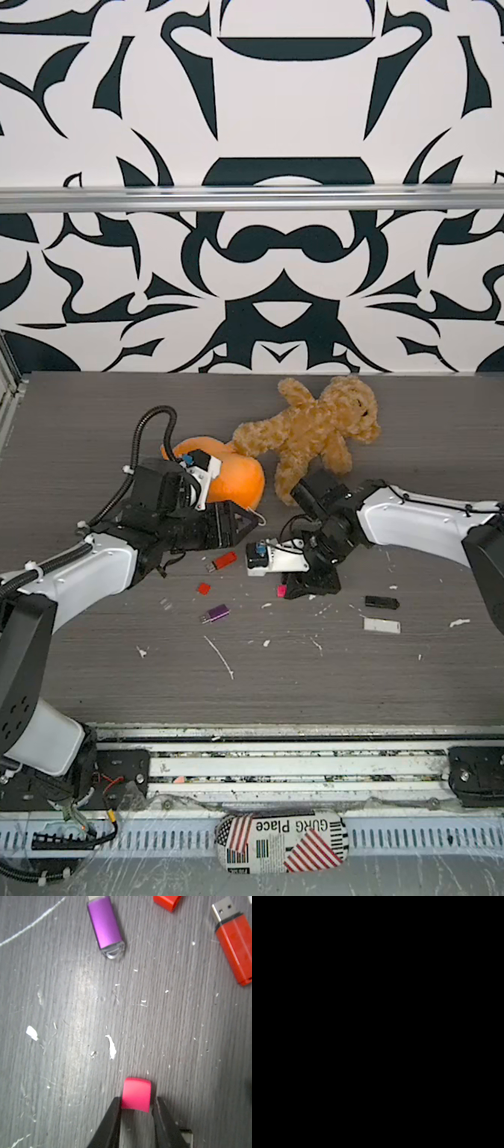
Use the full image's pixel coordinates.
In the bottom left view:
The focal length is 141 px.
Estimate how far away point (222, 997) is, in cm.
9.4
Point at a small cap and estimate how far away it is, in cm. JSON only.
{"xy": [136, 1090], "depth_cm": 8.8}
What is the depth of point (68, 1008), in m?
0.102
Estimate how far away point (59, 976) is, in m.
0.104
